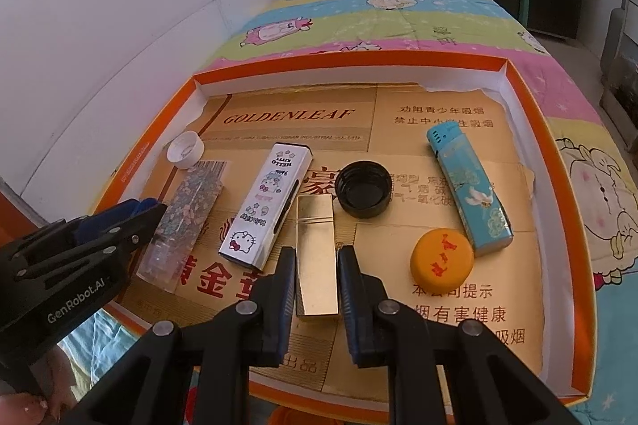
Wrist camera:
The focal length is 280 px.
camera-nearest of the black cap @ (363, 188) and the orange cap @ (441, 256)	The orange cap.
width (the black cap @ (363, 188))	3.0cm.
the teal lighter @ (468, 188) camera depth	12.7cm.
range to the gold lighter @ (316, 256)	11.8cm.
